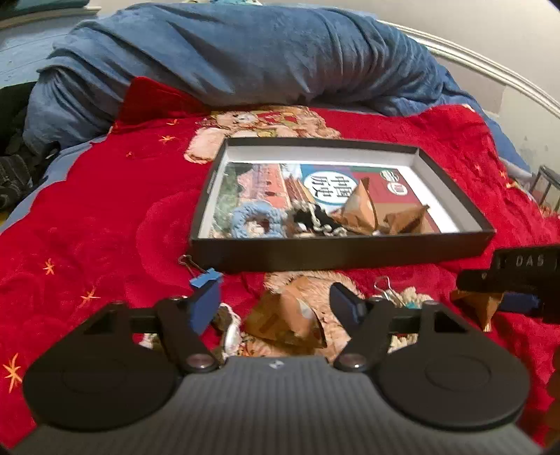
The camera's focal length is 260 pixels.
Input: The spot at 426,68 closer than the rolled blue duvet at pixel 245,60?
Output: No.
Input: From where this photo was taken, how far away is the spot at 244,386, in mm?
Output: 51 millimeters.
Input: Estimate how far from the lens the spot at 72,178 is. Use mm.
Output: 334 millimeters.
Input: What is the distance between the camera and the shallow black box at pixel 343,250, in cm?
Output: 22 centimeters.
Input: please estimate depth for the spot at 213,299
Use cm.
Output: 12 centimeters.
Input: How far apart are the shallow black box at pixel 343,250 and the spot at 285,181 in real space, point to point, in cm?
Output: 15 centimeters.
